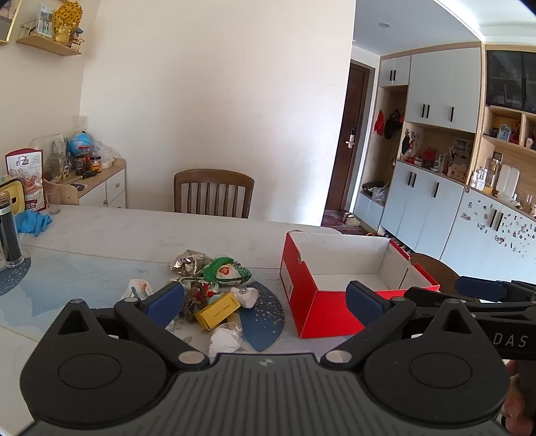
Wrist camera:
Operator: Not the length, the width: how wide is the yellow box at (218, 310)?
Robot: 4 cm
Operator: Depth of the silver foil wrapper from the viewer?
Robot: 50 cm
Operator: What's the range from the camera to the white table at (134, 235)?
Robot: 64 cm
